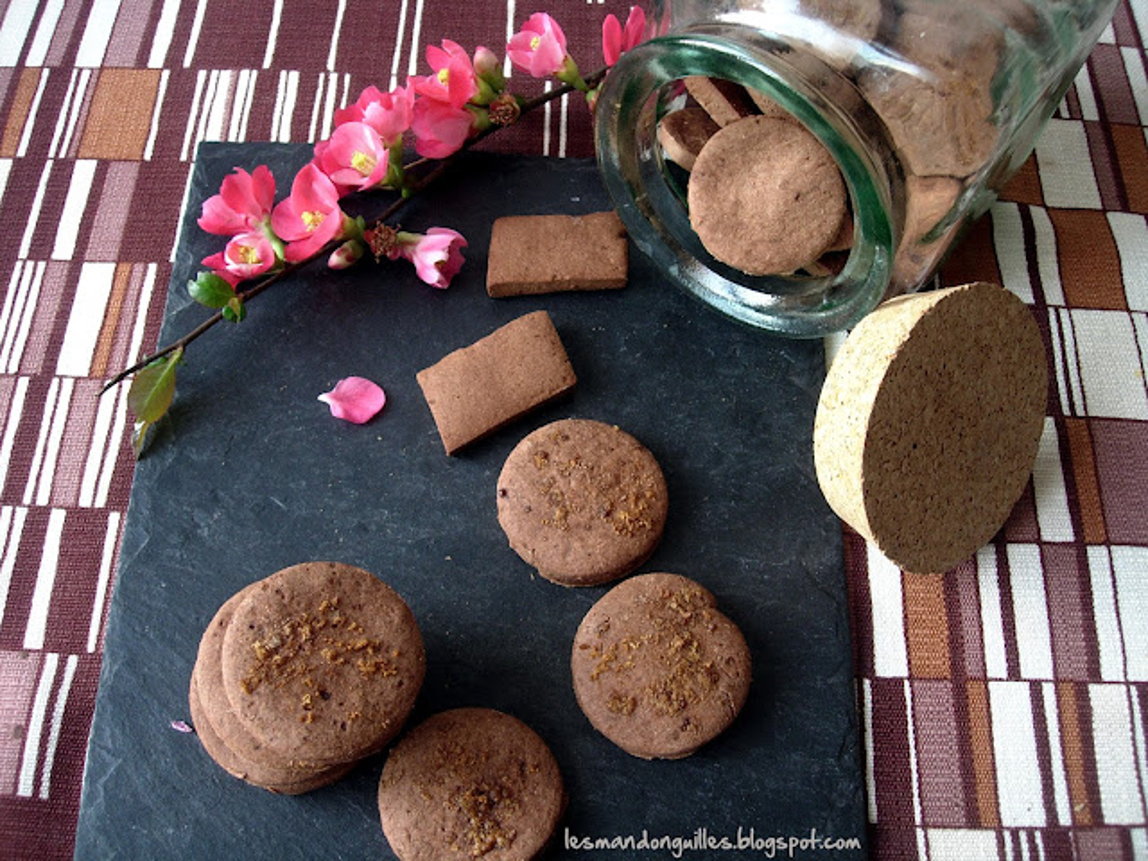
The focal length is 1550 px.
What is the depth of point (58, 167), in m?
0.58
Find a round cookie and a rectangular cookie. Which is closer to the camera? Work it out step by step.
Round cookie: at (321, 662), depth ~ 44.2 cm
Rectangular cookie: at (495, 379), depth ~ 50.5 cm
Depths: 44.2 < 50.5
Closer to the camera: round cookie
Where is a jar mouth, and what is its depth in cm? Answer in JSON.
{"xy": [668, 201], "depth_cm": 51.9}
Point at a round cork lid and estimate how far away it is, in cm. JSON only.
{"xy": [931, 424], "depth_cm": 47.3}
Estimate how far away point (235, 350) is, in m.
0.53
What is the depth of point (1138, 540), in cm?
51.6
